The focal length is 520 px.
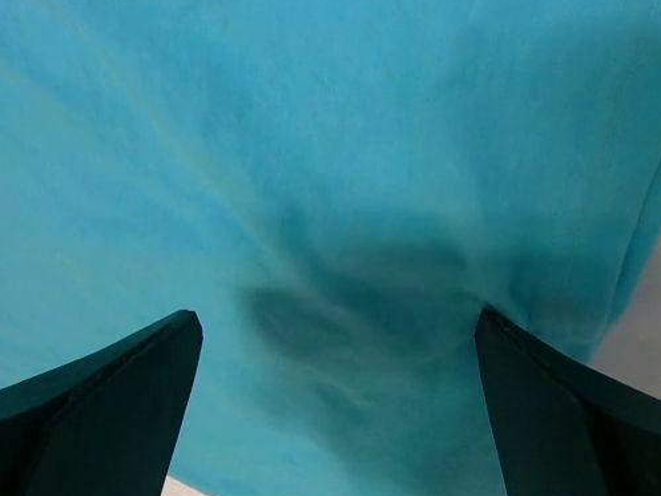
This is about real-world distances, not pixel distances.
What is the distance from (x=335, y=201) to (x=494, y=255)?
0.05 metres

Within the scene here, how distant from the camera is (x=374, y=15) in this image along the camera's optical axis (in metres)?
0.12

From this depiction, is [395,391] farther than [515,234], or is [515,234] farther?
[395,391]

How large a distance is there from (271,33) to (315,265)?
0.07 m

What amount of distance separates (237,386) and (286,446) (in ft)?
0.10

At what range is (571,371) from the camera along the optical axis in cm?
9.5

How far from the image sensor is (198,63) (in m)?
0.15

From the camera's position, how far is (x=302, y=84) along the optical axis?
13.7cm

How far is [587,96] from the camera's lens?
4.35 inches

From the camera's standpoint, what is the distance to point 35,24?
0.17 meters

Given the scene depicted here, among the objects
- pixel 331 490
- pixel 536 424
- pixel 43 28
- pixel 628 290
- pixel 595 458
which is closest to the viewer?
pixel 595 458

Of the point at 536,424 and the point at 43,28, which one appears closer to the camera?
the point at 536,424

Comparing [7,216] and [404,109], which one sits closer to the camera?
[404,109]

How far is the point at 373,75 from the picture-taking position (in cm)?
12.9

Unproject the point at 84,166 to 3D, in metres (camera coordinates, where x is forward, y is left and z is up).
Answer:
(0.183, 0.084, 0.028)

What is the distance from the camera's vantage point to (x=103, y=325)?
8.53 inches

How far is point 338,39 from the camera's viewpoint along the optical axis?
12.9 cm

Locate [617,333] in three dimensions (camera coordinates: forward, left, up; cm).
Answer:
(12.9, -7.4, -2.2)

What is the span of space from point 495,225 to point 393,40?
52mm

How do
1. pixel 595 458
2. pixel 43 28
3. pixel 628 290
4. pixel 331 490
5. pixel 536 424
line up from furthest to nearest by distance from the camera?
pixel 331 490 → pixel 43 28 → pixel 628 290 → pixel 536 424 → pixel 595 458

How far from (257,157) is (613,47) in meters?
0.09

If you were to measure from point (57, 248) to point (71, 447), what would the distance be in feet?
0.47

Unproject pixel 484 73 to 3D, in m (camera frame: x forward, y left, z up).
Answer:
(0.118, -0.035, 0.040)
